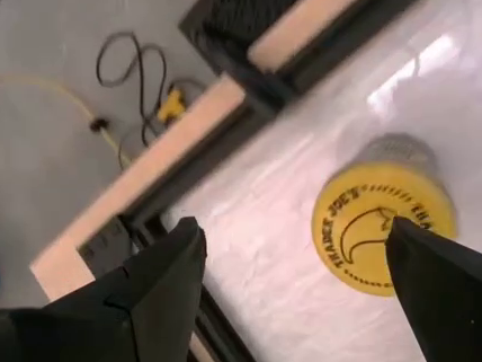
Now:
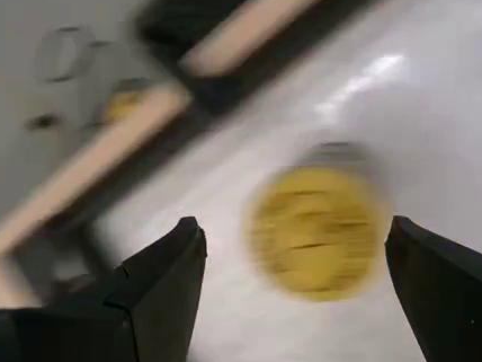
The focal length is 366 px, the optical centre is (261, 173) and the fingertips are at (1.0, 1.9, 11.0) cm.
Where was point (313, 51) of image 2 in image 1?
[366, 43]
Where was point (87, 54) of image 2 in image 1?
[140, 59]
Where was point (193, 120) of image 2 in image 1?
[254, 113]
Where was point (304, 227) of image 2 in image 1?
[368, 220]
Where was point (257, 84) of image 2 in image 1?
[311, 77]
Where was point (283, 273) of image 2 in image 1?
[344, 267]
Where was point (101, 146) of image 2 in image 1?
[167, 140]
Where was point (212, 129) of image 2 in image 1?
[274, 121]
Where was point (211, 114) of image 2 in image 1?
[271, 106]
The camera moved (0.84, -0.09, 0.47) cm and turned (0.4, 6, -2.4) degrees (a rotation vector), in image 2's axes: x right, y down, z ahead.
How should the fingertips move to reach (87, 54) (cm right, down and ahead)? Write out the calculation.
In image 1: (140, 59)
Lens distortion: small, but the parallax is too slight for a reliable depth
Estimated depth ≈ 27.8 cm
Right of the camera = (x − centre x) × depth ÷ focal length = (87 − 261) × 27.8 ÷ 366 = -13.2 cm
Down from the camera = (y − centre y) × depth ÷ focal length = (54 − 173) × 27.8 ÷ 366 = -9.0 cm
Offset = (right, down, depth) − fingertips = (-13.2, -9.0, 27.8) − (1.0, 1.9, 11.0) = (-14.2, -10.9, 16.8) cm
Between the fingers? no
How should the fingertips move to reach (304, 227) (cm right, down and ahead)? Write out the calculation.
In image 1: (368, 220)
Lens distortion: small
Without the rotation = (368, 220) rotated by (-0.4, -6, 2.4) degrees = (326, 225)
Shift in x = 326 − 304 = 22 px
Pixels from centre = 326 − 261 = 65 px
Depth = (focal length × move right − pixels from centre × move ahead) ÷ shift = (366 × 0.84 − 65 × 0.47) ÷ 22 = (307.44 − 30.55) ÷ 22 = 276.89 ÷ 22 = 12.6 cm
Right of the camera = (x − centre x) × depth ÷ focal length = (304 − 261) × 12.6 ÷ 366 = 1.5 cm
Down from the camera = (y − centre y) × depth ÷ focal length = (227 − 173) × 12.6 ÷ 366 = 1.9 cm
Offset = (right, down, depth) − fingertips = (1.5, 1.9, 12.6) − (1.0, 1.9, 11.0) = (0.5, 0.0, 1.6) cm
Between the fingers? maybe
